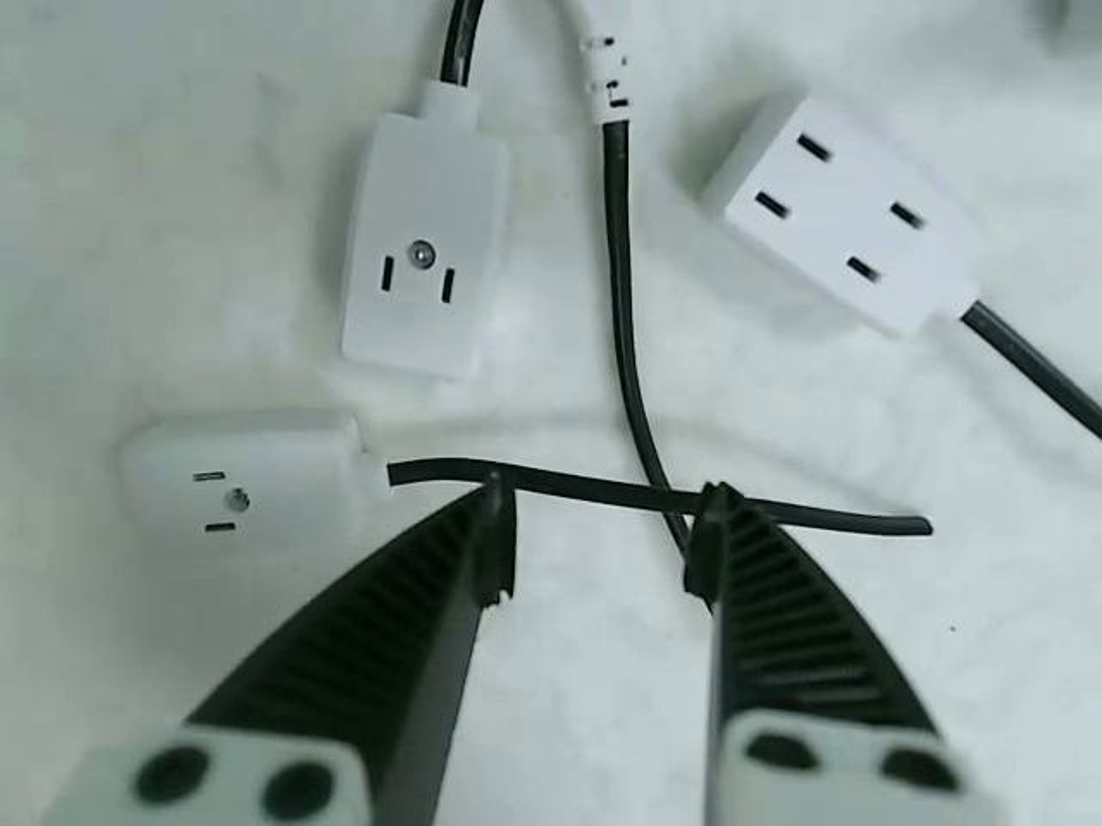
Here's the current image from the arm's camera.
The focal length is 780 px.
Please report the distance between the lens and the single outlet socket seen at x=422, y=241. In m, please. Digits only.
0.152
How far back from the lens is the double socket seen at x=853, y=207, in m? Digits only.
0.146
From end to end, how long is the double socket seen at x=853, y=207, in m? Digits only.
0.057
